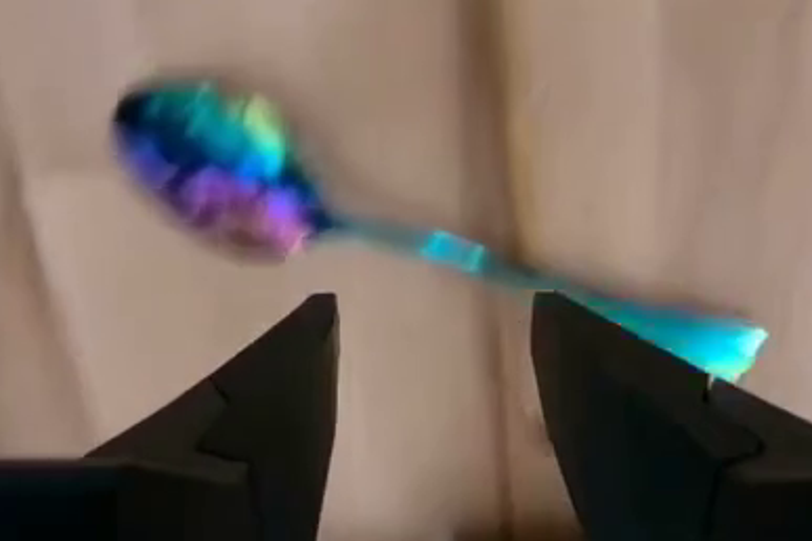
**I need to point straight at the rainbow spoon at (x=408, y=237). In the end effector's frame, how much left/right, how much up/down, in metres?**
0.003 to the left / 0.024 down

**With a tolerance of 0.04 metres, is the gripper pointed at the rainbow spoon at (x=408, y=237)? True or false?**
True

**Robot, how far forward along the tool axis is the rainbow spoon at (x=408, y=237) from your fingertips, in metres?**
0.086

